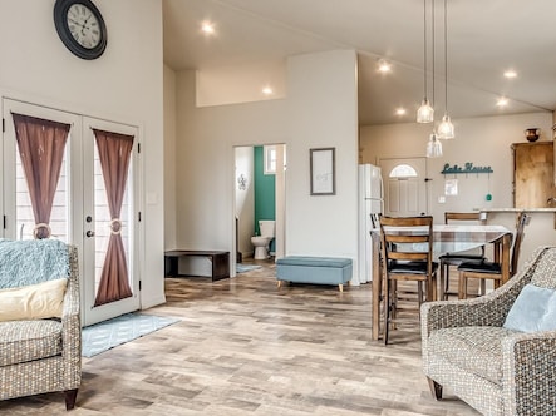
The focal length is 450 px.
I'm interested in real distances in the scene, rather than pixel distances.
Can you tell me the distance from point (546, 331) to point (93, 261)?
3.82 m

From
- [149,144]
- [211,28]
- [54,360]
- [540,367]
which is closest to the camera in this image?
[540,367]

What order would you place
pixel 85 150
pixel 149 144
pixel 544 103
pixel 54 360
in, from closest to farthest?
pixel 54 360, pixel 85 150, pixel 149 144, pixel 544 103

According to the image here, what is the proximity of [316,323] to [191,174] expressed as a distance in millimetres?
3992

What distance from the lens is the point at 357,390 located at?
104 inches

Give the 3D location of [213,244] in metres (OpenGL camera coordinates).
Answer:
(-1.03, -0.61, -7.24)

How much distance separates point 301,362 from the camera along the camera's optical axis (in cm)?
312

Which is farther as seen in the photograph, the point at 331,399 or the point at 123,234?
the point at 123,234

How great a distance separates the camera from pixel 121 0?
4.66 metres

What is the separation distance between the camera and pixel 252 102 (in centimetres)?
692

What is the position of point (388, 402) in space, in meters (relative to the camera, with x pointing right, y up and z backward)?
(0.62, -1.10, -2.46)

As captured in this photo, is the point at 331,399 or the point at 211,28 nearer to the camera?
the point at 331,399

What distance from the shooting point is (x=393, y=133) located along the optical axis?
361 inches

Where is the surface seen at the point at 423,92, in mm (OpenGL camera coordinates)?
(2388, 1896, -7268)

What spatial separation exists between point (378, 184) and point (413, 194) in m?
2.46

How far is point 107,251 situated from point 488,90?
6071 millimetres

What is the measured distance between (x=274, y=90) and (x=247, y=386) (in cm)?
563

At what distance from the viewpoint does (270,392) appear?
262 cm

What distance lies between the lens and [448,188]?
8.70 meters

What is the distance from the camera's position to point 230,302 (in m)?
5.18

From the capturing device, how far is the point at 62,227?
4.00 meters

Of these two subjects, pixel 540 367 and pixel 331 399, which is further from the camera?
pixel 331 399

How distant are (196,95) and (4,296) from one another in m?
5.22
